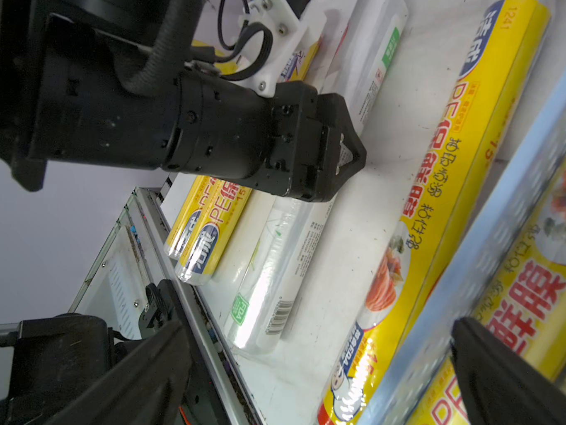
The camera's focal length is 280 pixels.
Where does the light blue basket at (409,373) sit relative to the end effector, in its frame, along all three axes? The move that takes the tool tip to the light blue basket, in its own frame, is 40 mm to the right, 39 mm down and 11 mm forward.
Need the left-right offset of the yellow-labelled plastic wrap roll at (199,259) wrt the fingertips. The lateral offset of the yellow-labelled plastic wrap roll at (199,259) from the gripper fingertips is 129 mm to the left.
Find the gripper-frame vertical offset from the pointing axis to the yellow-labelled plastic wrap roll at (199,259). The gripper's vertical error to the yellow-labelled plastic wrap roll at (199,259), expressed in its own frame, is 121 mm down.
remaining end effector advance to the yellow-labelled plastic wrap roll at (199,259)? The along-axis distance from the fingertips to the yellow-labelled plastic wrap roll at (199,259) works out to 168 mm.
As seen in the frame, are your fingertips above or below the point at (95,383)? The fingertips appear above the point at (95,383) in the frame.
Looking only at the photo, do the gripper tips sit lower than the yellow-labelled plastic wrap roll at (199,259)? Yes.
